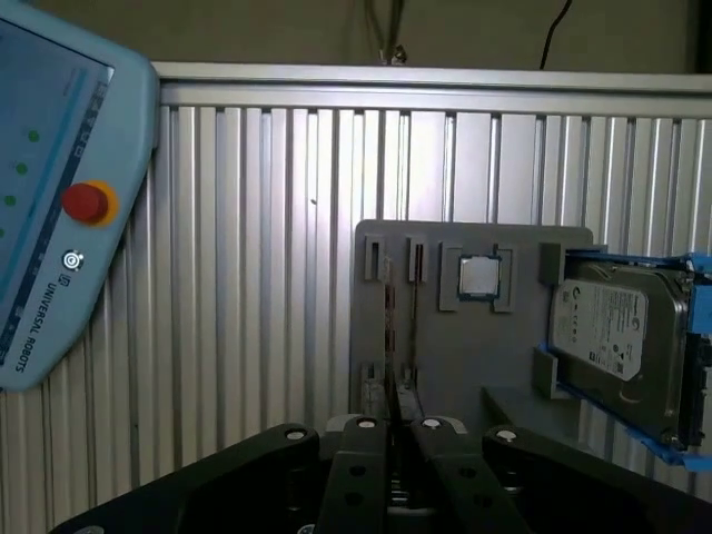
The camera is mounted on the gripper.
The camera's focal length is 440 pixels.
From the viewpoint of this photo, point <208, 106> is 374 millimeters away.
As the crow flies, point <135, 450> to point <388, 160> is 347 millimeters.
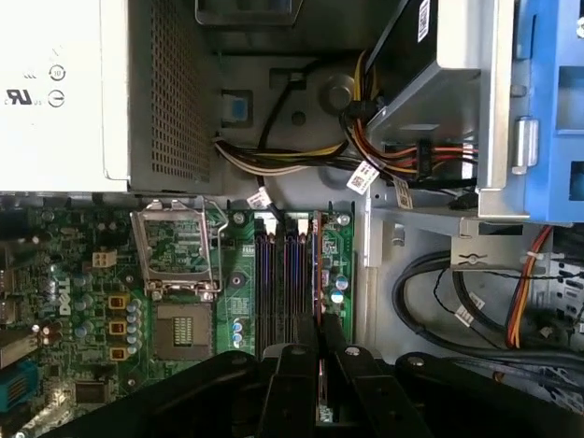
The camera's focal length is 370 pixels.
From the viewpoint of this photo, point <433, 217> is 144 millimeters away.
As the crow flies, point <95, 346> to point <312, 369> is 220 millimeters.
